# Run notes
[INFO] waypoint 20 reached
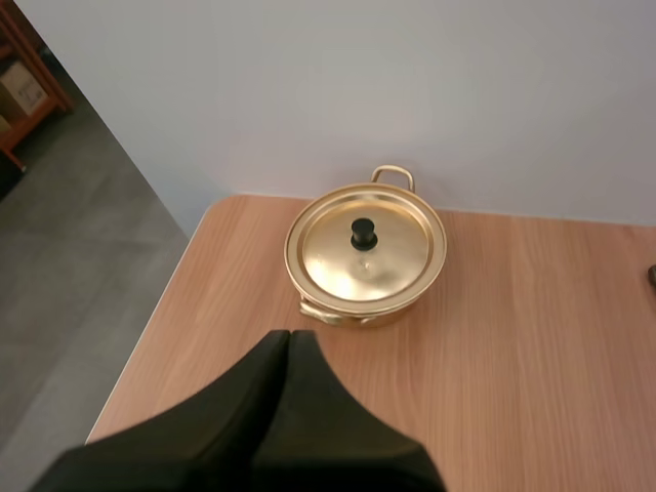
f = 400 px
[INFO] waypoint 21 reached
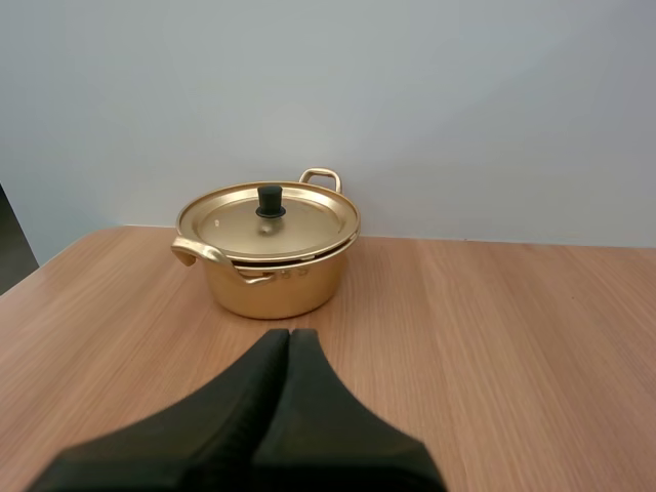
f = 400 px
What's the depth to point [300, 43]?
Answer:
40.3 centimeters
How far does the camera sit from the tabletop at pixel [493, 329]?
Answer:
34.8 centimeters
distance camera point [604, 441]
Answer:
25.3 centimeters
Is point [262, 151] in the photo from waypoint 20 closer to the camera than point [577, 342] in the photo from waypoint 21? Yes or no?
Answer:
no
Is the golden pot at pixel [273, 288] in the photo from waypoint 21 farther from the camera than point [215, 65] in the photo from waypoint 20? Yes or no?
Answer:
no
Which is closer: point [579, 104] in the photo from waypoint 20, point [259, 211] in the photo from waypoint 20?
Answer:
point [579, 104] in the photo from waypoint 20
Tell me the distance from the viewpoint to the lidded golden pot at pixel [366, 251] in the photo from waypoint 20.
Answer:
40.7 centimeters
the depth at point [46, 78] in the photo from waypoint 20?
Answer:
206.0 centimeters
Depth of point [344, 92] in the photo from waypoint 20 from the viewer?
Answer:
42.3 centimeters
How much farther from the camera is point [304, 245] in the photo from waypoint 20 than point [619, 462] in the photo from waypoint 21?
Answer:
18.6 centimeters
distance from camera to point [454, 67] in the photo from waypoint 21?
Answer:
40.3 centimeters
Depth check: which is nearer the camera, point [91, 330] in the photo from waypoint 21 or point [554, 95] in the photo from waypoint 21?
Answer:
point [91, 330] in the photo from waypoint 21
